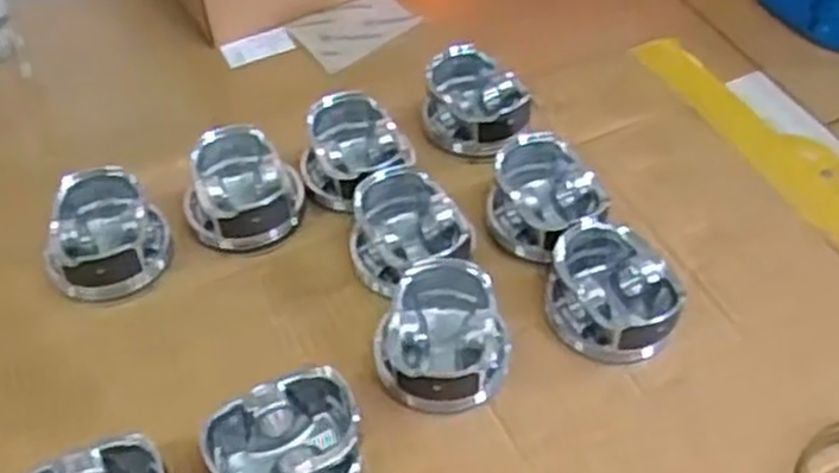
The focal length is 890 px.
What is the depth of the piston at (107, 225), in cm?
62.0
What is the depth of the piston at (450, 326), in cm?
55.9
